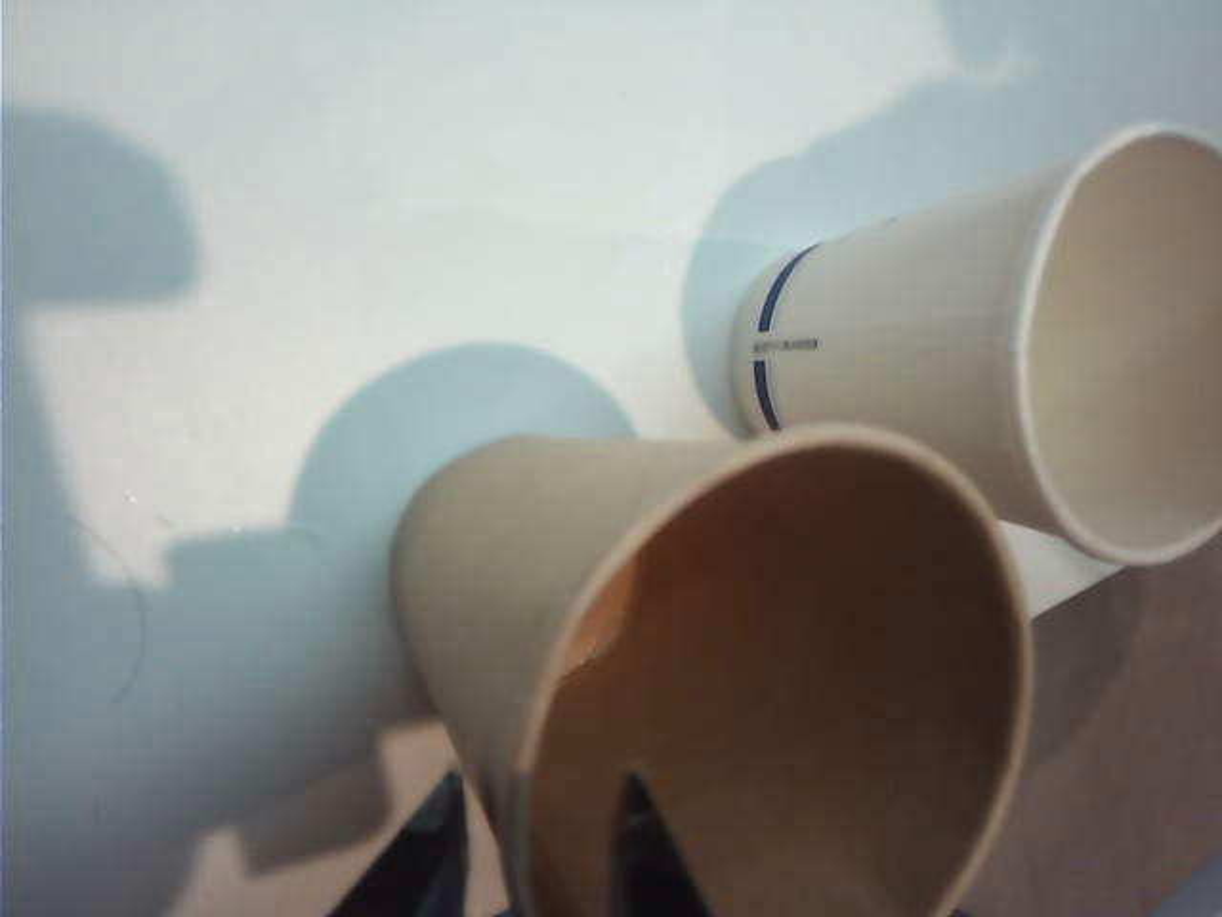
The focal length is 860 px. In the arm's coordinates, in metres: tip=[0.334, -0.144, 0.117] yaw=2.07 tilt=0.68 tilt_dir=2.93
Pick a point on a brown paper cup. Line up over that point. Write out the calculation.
Brown paper cup: at (711, 660)
Where the gripper would land: (373, 644)
Error right in the image ≈ 0.055 m
Error up in the image ≈ 0.001 m
Image right, in the arm's axes = (cos(yaw), sin(yaw)) = (cos(2.07), sin(2.07)) = (-0.479, 0.878)
Image up, in the arm's axes = (-sin(yaw), cos(yaw)) = (-0.878, -0.479)
Move = error right × image right + error up × image up = 0.055 × (-0.479, 0.878) + 0.001 × (-0.878, -0.479) = (-0.027, 0.048) m
Goal = tip + move = (0.334, -0.144) + (-0.027, 0.048) = (0.307, -0.096) m
Distance to move = √((-0.027)² + 0.048²) = 0.055 m
Lined up to begin with (within 0.02 m)? 0.055 ≥ 0.02, so no
